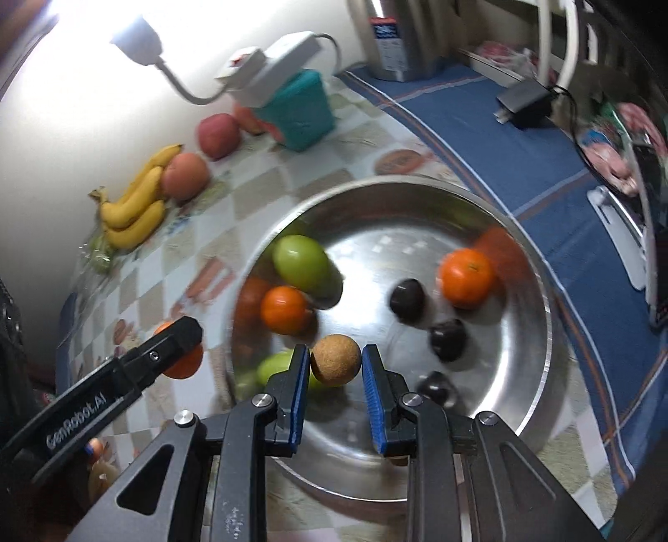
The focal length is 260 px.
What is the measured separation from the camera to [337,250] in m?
0.214

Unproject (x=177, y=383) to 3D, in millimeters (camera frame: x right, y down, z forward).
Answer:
(-166, 104, 224)

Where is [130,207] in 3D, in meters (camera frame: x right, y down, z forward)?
(-0.320, -0.126, 0.298)

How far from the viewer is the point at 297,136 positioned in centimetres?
26.3

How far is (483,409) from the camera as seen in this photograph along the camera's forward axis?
5.34 inches

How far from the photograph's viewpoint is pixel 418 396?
0.078m

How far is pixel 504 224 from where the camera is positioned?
0.144 m

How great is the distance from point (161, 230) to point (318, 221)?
0.286m

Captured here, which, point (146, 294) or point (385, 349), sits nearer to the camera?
point (385, 349)

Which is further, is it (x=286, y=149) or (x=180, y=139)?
(x=180, y=139)

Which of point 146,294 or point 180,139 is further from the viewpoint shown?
point 180,139

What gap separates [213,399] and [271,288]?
12.1cm

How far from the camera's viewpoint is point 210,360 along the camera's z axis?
219 mm

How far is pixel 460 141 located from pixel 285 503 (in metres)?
0.384

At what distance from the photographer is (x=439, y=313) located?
0.564 feet

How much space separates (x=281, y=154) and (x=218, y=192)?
0.324 feet

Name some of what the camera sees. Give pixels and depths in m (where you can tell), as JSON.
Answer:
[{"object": "small brown round fruit", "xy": [336, 358], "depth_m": 0.117}, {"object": "green fruit", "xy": [299, 262], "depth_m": 0.182}, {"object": "white lamp", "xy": [137, 37]}, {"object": "tangerine", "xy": [185, 365], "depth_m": 0.133}, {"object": "bowl", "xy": [397, 233], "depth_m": 0.202}]

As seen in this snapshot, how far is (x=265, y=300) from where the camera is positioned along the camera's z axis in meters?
0.188
